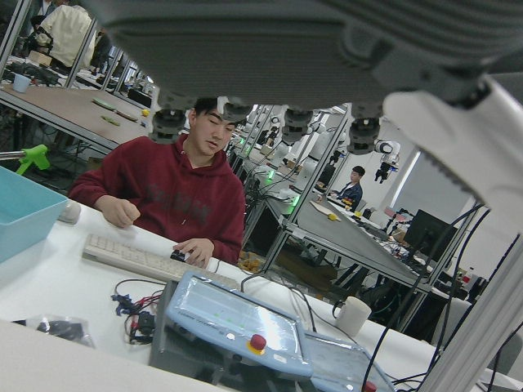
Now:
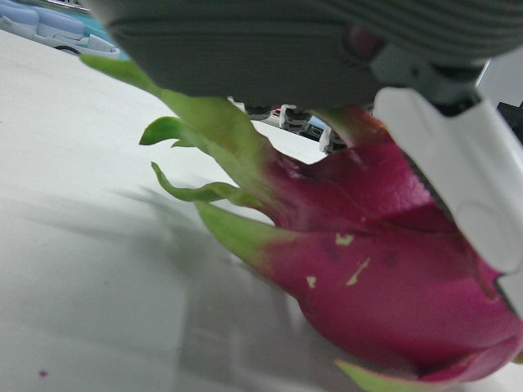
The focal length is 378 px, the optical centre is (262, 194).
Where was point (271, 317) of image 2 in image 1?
out of view
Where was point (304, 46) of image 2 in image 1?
on the gripper
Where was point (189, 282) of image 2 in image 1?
out of view
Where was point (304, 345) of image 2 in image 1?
out of view
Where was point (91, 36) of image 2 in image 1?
out of view
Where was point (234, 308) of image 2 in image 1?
out of view
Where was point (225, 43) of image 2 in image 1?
on the gripper
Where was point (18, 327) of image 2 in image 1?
out of view
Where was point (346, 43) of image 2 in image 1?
on the gripper
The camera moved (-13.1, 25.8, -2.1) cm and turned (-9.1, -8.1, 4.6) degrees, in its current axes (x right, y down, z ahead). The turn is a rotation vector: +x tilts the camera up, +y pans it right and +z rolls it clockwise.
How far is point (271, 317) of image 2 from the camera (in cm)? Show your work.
In image 1: out of view, so can't triangulate
Depth ≈ 18.3 cm
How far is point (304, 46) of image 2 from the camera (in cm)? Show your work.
In image 1: it moves with the camera, so can't triangulate
Depth ≈ 8.0 cm
